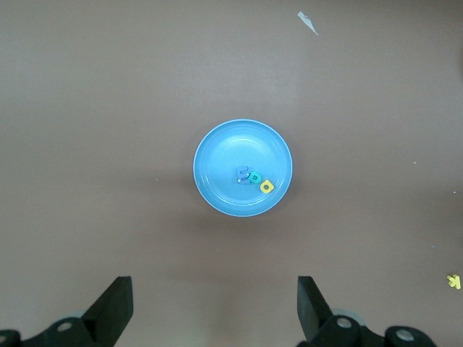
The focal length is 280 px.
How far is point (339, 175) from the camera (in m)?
0.584
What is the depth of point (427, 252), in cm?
61.5
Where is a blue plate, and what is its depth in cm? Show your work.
Pixel: (239, 144)
Opposite edges: (193, 168), (291, 168)
Size in the image = 291 - 193 = 98 px
Real size: about 19.6 cm
Depth = focal length * real size / size in the image = 280 * 19.6 / 98 = 56.0 cm
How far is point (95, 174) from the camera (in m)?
0.586
